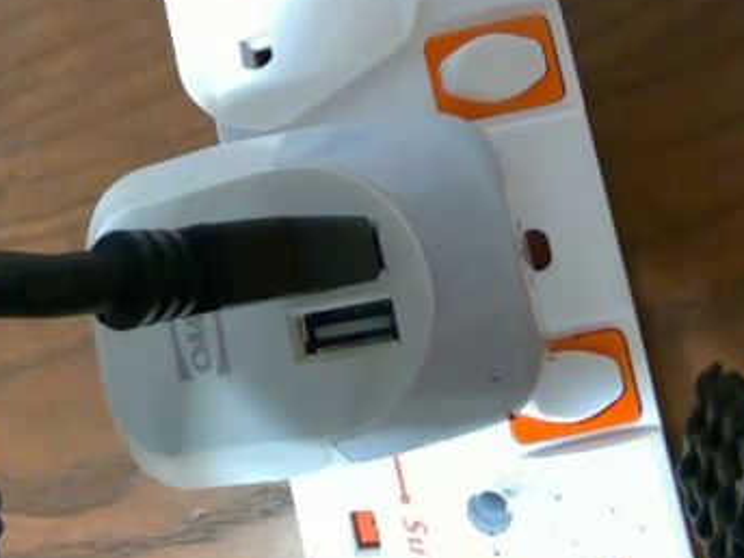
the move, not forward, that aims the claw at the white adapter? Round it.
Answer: right by 0.00 m, then up by 0.02 m
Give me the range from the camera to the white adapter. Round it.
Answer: 0.09 m
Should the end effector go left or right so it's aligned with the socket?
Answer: right
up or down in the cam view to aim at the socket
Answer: down
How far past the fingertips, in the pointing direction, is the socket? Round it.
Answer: 0.01 m
